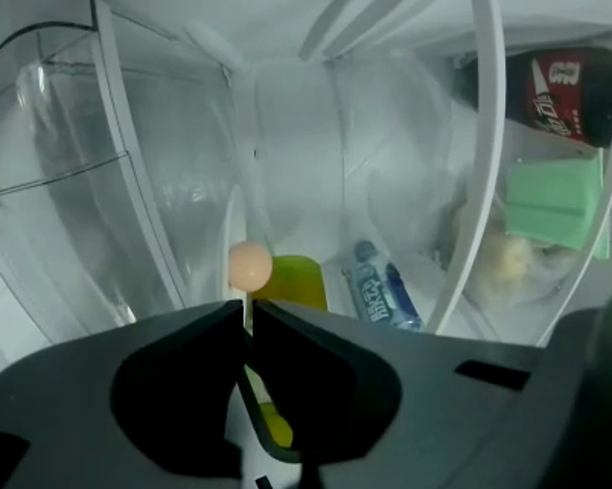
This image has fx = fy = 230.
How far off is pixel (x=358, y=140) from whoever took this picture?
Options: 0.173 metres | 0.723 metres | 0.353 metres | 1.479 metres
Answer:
0.353 metres
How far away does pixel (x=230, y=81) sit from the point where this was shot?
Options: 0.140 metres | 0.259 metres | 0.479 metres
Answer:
0.259 metres
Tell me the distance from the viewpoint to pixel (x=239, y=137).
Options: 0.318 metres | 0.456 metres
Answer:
0.318 metres
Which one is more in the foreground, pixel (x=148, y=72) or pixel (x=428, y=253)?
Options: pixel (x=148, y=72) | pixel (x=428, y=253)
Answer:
pixel (x=148, y=72)
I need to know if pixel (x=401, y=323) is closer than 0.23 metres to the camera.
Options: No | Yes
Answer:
No
